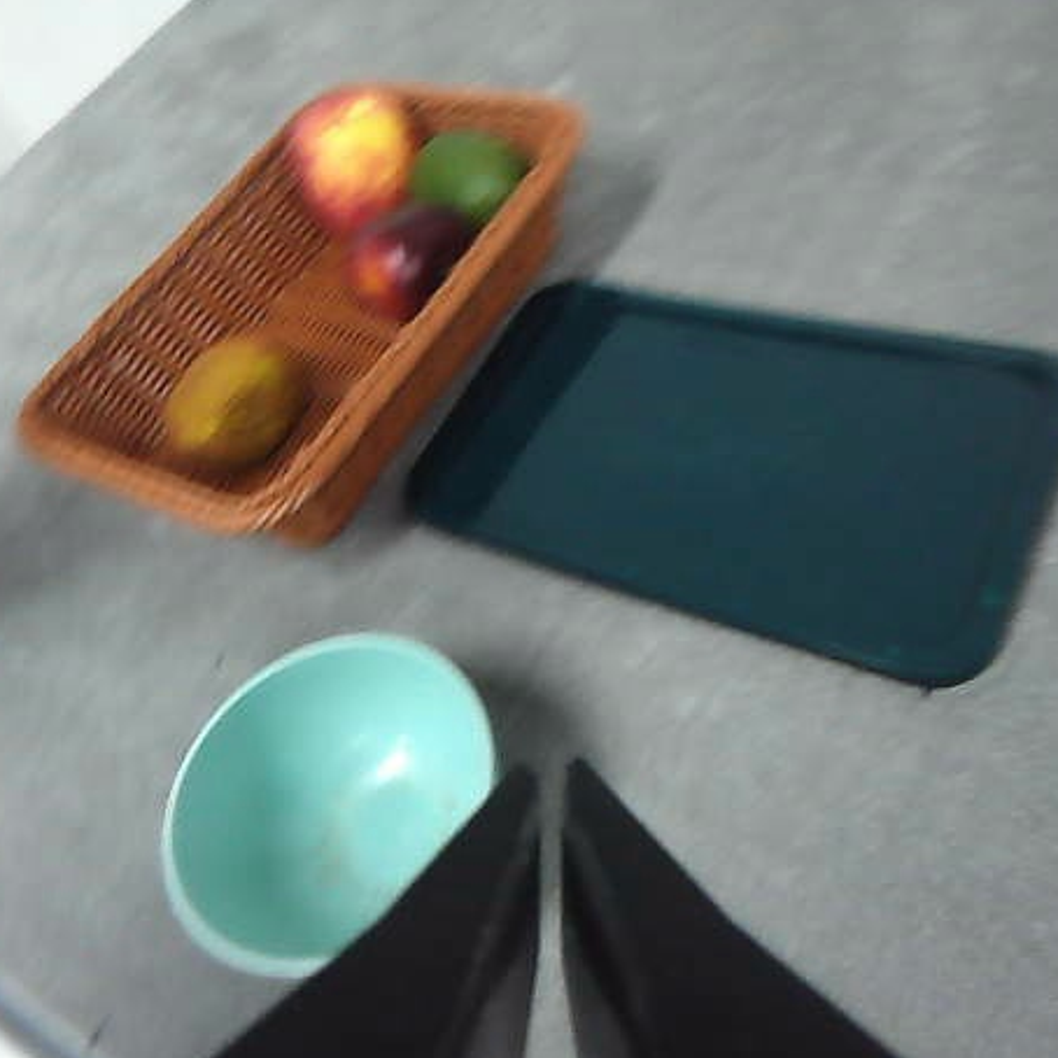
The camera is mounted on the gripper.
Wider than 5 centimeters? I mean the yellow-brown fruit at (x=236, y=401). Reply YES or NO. YES
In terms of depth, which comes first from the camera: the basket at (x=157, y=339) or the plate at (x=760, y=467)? the plate
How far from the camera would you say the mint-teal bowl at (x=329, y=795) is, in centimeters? 41.4 centimeters
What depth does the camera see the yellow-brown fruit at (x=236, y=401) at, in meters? 0.500 meters
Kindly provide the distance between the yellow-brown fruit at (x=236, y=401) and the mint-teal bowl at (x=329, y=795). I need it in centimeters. 19.8 centimeters
